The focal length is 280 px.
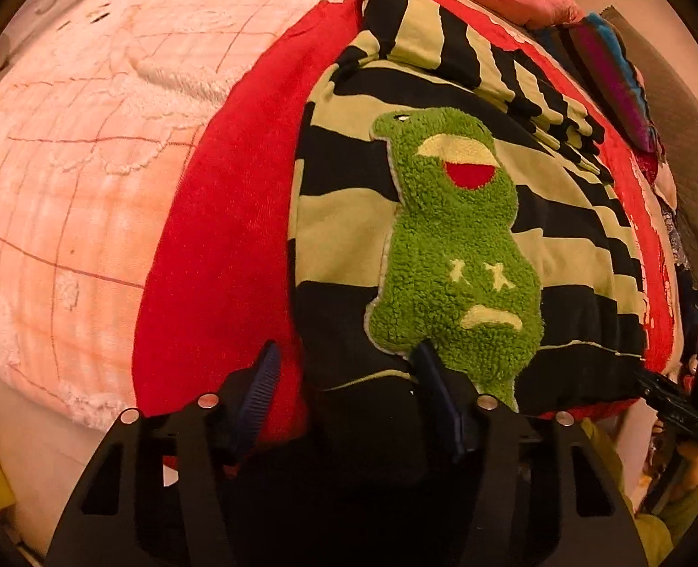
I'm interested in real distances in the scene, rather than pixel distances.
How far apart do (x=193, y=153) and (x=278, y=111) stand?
5.0 cm

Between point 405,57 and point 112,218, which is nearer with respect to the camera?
point 112,218

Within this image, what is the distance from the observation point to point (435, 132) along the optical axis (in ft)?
0.433

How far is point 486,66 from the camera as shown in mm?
197

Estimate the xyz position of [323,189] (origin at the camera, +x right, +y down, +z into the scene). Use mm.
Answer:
(-11, -41, 118)

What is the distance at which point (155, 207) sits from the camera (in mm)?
113

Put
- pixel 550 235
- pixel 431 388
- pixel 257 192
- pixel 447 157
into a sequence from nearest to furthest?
1. pixel 431 388
2. pixel 257 192
3. pixel 447 157
4. pixel 550 235

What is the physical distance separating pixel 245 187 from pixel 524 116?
0.920 ft

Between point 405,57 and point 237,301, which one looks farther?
point 405,57

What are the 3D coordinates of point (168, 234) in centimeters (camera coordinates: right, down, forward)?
(-7.8, -2.1, 10.3)

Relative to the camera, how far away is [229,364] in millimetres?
104

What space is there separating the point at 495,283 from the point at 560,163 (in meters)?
0.232

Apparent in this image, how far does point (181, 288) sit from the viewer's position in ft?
0.336

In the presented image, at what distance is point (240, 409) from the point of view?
0.073m

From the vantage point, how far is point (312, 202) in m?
0.115

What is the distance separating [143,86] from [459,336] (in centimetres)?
25.7

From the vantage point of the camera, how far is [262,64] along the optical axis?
13.5 centimetres

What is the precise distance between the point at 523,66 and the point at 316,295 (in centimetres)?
46.5

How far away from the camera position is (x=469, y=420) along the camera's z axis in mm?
70

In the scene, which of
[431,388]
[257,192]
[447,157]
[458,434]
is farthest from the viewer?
[447,157]

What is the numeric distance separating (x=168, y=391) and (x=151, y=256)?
0.062m

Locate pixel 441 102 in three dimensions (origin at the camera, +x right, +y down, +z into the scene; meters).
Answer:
(0.067, -0.129, 0.164)

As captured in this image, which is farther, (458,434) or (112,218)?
(112,218)
